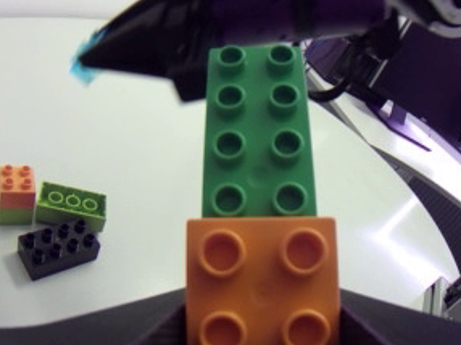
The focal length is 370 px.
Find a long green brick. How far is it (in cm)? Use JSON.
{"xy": [260, 173], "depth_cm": 9.6}
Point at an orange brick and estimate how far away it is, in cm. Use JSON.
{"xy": [263, 286], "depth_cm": 8.2}
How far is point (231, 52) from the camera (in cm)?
10.5
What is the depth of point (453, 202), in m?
1.197
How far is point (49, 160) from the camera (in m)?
0.336
